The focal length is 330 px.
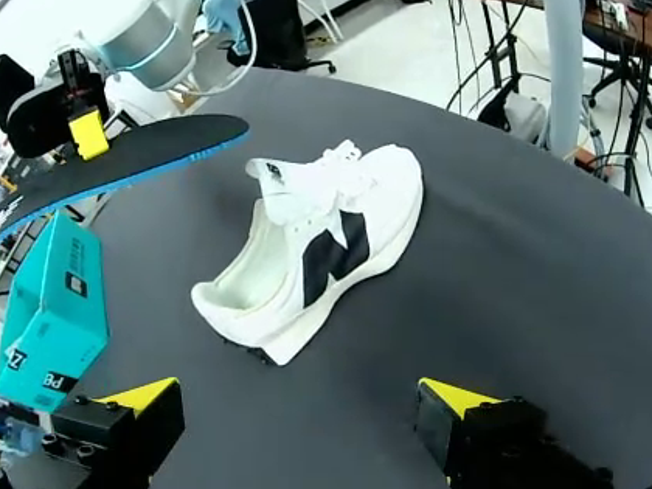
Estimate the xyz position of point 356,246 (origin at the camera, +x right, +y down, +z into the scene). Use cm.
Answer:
(3.0, 0.1, 32.2)

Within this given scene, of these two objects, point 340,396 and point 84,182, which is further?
point 340,396

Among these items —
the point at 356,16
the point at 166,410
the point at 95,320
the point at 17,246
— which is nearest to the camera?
the point at 166,410

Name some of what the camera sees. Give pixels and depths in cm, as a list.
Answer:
- insole (110, 176): 16.4 cm
- shoe (312, 246): 29.7 cm

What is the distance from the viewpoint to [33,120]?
203mm

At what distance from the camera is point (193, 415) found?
13.49 inches

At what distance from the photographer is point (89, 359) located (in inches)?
18.82

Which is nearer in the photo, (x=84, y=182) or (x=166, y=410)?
(x=166, y=410)

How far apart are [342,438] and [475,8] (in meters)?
3.370

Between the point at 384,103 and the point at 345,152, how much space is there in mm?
236

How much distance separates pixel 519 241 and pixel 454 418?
0.937ft

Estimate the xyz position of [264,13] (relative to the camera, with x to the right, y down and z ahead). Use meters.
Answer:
(-0.354, -1.483, 1.687)

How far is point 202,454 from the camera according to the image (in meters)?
0.307

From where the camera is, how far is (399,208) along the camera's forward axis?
0.338 m

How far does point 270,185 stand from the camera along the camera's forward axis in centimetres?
27.1

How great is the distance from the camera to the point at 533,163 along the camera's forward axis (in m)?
0.339

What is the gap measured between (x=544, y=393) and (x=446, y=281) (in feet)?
0.490

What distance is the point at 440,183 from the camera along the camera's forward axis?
38.2 cm
